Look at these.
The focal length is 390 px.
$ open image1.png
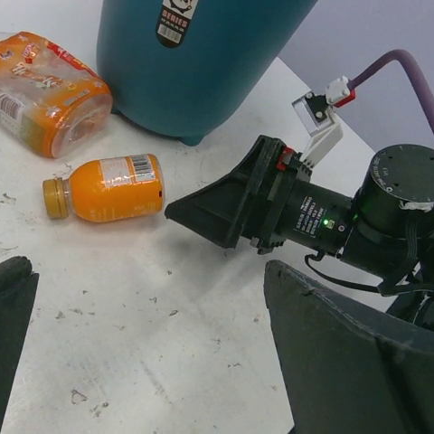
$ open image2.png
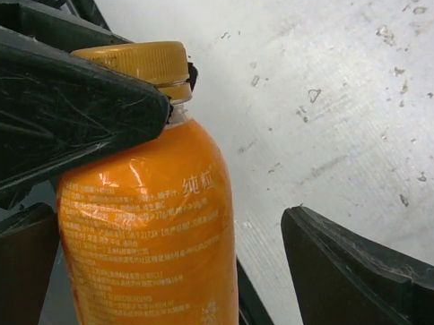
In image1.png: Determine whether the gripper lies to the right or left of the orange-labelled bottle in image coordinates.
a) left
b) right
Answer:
b
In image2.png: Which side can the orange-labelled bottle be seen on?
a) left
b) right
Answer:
a
